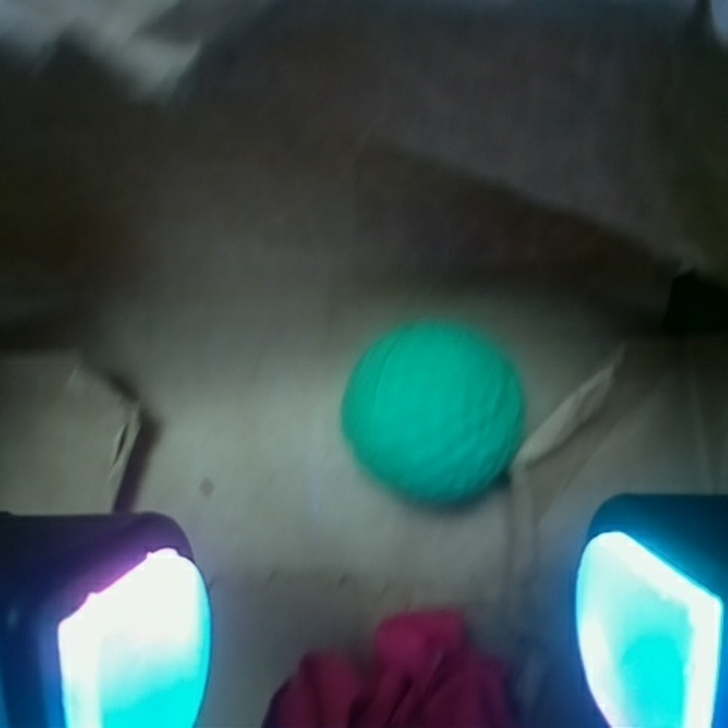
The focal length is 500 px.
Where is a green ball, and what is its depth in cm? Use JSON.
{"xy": [433, 411], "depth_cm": 10.1}
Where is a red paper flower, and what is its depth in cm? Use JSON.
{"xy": [395, 674], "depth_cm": 9.8}
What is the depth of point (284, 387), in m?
0.14
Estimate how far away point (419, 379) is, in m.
0.10
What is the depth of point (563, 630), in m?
0.12
